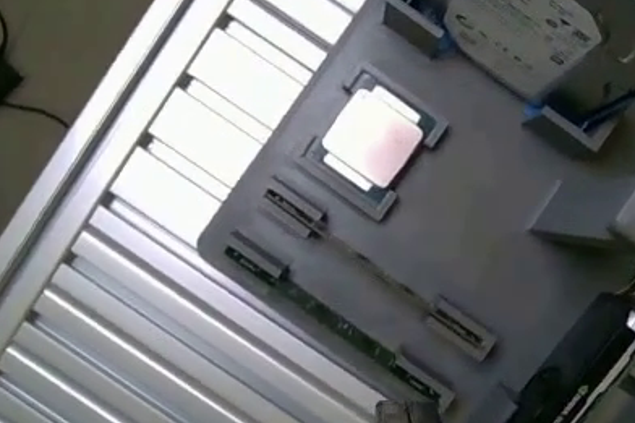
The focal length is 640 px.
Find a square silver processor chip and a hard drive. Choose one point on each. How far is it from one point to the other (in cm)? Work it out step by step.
Square silver processor chip: pixel (376, 135), depth ≈ 33.1 cm
Hard drive: pixel (571, 4), depth ≈ 22.5 cm
Gap in the image plane ≈ 7.2 cm
Depth gap = 33.1 - 22.5 = 10.6 cm
Total distance = √(gap in the image plane² + depth gap²) = √(7.2² + 10.6²) = 12.8 cm
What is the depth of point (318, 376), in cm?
35.8
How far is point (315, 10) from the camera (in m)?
0.351
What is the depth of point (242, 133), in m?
0.353
